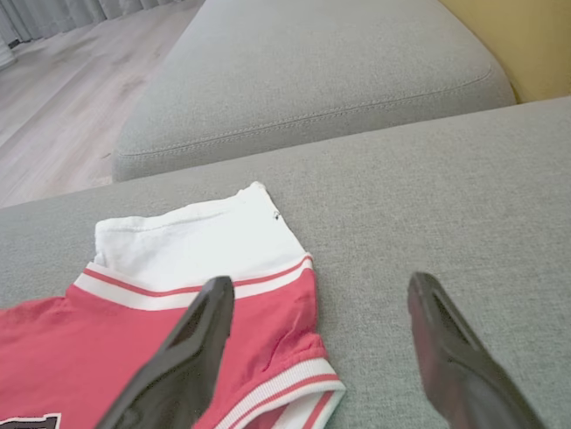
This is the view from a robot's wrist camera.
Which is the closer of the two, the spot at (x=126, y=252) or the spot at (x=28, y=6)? the spot at (x=126, y=252)
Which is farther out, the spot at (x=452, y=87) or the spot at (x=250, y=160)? the spot at (x=452, y=87)
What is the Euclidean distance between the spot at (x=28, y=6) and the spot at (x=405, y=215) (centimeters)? ~417.6cm
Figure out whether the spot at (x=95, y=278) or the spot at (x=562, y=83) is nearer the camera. the spot at (x=95, y=278)
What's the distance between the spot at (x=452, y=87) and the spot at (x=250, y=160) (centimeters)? ~28.6cm
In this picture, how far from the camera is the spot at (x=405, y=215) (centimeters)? ~28.0cm
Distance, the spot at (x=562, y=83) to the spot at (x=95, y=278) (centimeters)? ~52.8cm
